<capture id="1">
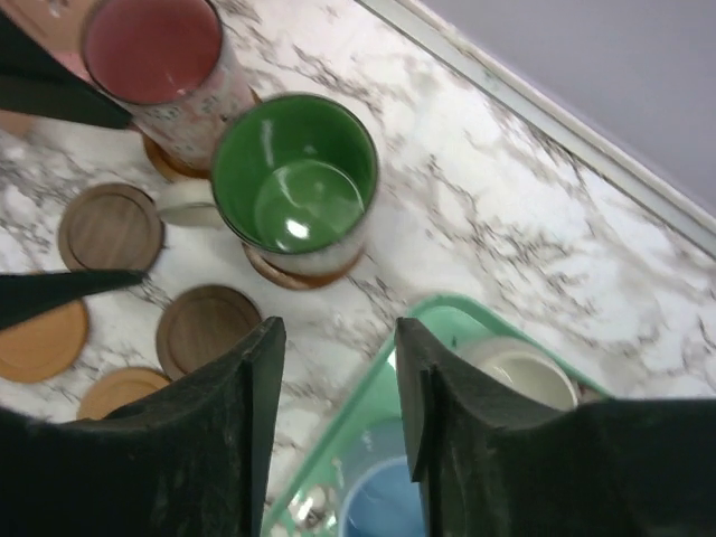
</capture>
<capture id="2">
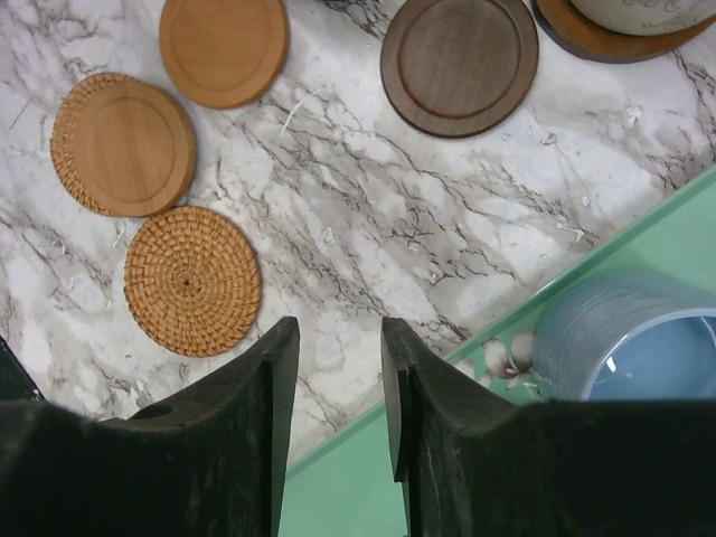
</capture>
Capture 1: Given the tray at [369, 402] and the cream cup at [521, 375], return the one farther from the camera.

The tray.

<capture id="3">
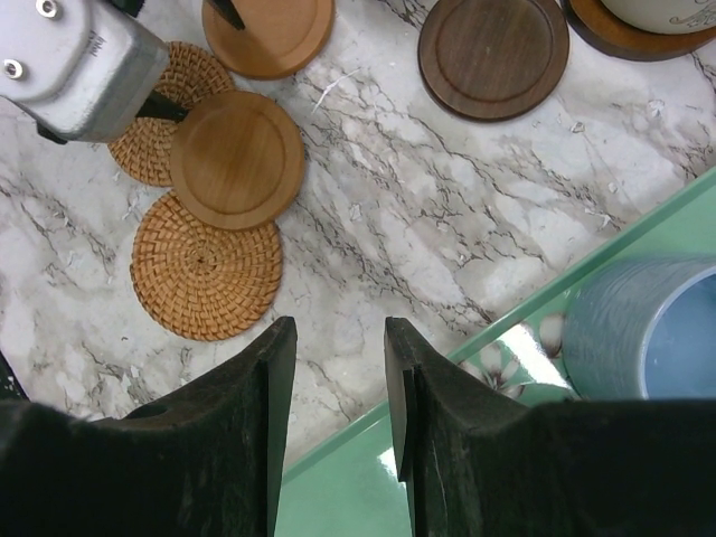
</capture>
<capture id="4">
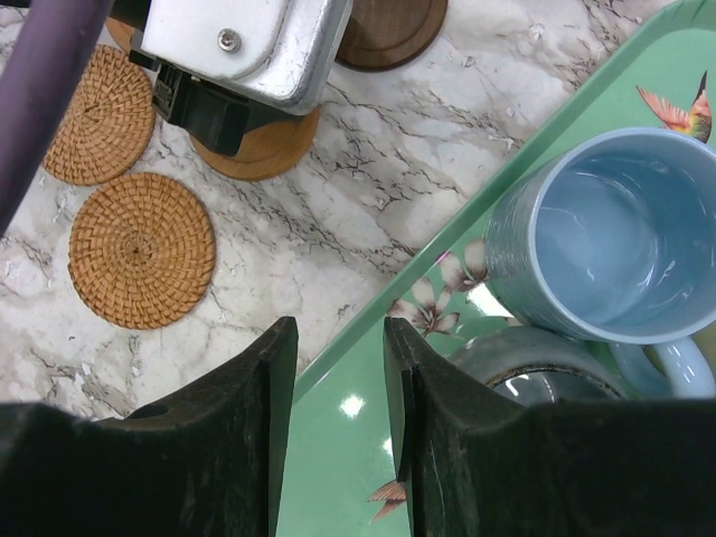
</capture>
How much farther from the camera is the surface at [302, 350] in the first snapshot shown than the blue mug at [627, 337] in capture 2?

19.4 centimetres.

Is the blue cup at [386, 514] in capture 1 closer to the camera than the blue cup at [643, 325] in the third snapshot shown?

No.

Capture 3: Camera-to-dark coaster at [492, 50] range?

26.7 centimetres.

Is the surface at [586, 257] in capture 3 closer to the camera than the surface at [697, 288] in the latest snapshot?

No.

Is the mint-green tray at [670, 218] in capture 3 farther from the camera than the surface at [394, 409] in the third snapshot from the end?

Yes.

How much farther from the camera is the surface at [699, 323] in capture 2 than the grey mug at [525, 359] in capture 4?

4.6 centimetres.

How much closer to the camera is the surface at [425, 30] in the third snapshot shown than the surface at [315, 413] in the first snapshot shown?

9.3 centimetres.

